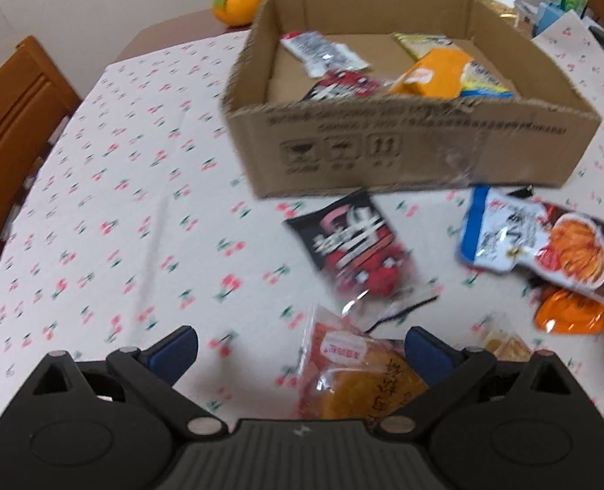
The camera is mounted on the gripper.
Operator: Does the surface at (x=111, y=75) lie farther from the camera than the surface at (x=213, y=95)? (Y/N)
Robot: Y
Operator: At what distance from the camera does the surface at (x=426, y=12) appear? [inches]
Robot: approx. 11.7 inches
Operator: Figure out whether the surface at (x=143, y=271) or the surface at (x=51, y=178) is nearer the camera.
Robot: the surface at (x=143, y=271)
Operator: How far away does the surface at (x=225, y=483) sit from the point where this was shot? [inches]
Robot: approx. 1.7 inches
Operator: What depth would a depth sensor at the camera report for the surface at (x=338, y=161)? [inches]
Robot: approx. 7.7 inches
Operator: How far is the surface at (x=143, y=271) away from the surface at (x=426, y=12)? [inches]
Robot: approx. 15.9 inches
